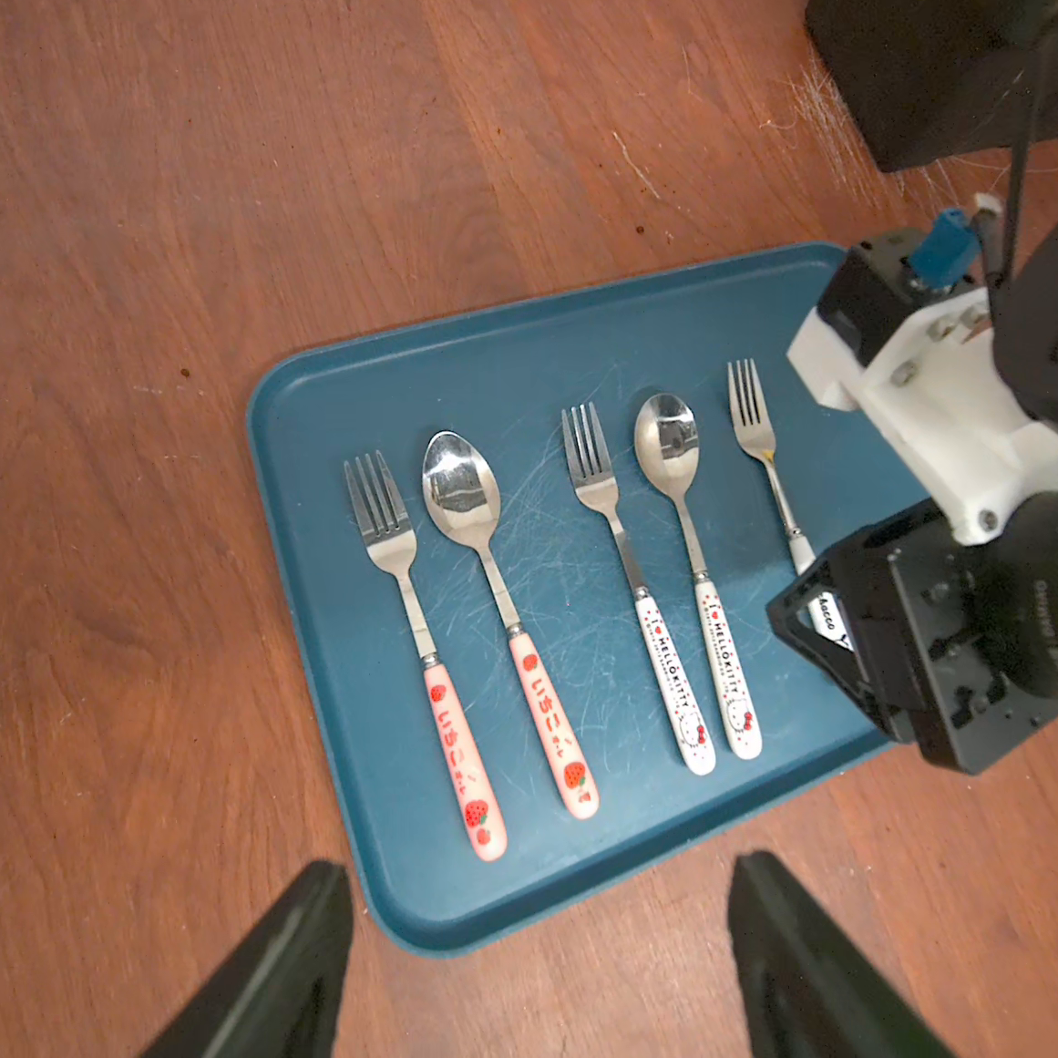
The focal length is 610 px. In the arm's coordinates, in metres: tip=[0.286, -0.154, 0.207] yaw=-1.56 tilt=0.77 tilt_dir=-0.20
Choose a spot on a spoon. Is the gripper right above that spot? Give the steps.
Spoon: at (459, 482)
Where the gripper would land: (464, 768)
Error right in the image ≈ -0.007 m
Error up in the image ≈ 0.121 m
Image right, in the arm's axes = (cos(yaw), sin(yaw)) = (cos(-1.56), sin(-1.56)) = (0.011, -1.000)
Image up, in the arm's axes = (-sin(yaw), cos(yaw)) = (1.000, 0.011)
Move = error right * image right + error up * image up = -0.007 * (0.011, -1.000) + 0.121 * (1.000, 0.011) = (0.121, 0.008) m
New position = tip + move = (0.286, -0.154) + (0.121, 0.008) = (0.407, -0.146) m
Distance to move = sqrt(0.121^2 + 0.008^2) = 0.121 m
Lined up (within 0.02 m)? 0.121 >= 0.02, so no
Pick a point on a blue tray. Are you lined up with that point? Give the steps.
Blue tray: at (483, 372)
Where the gripper would land: (464, 768)
Error right in the image ≈ 0.005 m
Error up in the image ≈ 0.188 m
Image right, in the arm's axes = (cos(yaw), sin(yaw)) = (cos(-1.56), sin(-1.56)) = (0.011, -1.000)
Image up, in the arm's axes = (-sin(yaw), cos(yaw)) = (1.000, 0.011)
Move = error right * image right + error up * image up = 0.005 * (0.011, -1.000) + 0.188 * (1.000, 0.011) = (0.188, -0.003) m
New position = tip + move = (0.286, -0.154) + (0.188, -0.003) = (0.474, -0.157) m
Distance to move = sqrt(0.188^2 + (-0.003)^2) = 0.188 m
Lined up (within 0.02 m)? 0.188 >= 0.02, so no
